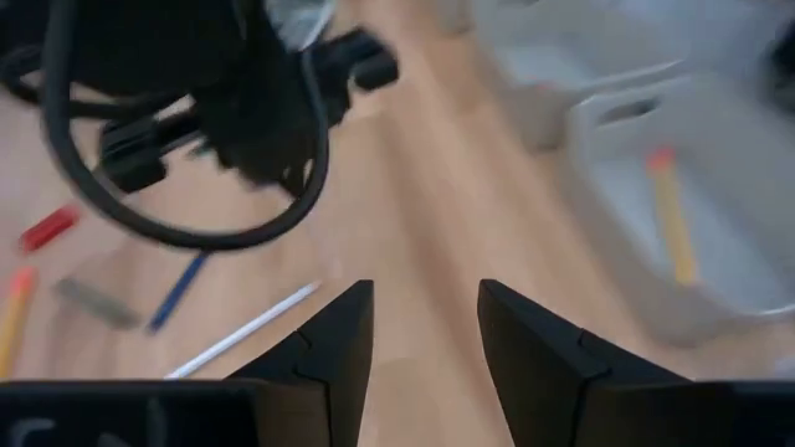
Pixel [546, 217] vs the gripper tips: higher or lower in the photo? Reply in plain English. In the photo, pixel [546, 217] appears higher than the gripper tips.
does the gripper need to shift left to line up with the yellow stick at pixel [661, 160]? no
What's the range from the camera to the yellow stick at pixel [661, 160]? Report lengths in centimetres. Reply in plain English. The camera is 38.9 cm from the yellow stick at pixel [661, 160].
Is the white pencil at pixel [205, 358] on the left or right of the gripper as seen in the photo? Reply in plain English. That's left.
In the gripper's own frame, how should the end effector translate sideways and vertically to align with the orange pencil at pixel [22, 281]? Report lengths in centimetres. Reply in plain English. The alignment correction needed for the orange pencil at pixel [22, 281] in the tool frame is 32.9 cm left and 10.7 cm down.
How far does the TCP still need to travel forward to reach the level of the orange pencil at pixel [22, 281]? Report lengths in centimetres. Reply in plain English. That'd be 20.5 cm.
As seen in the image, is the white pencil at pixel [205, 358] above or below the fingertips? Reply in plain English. In the image, the white pencil at pixel [205, 358] is below the fingertips.
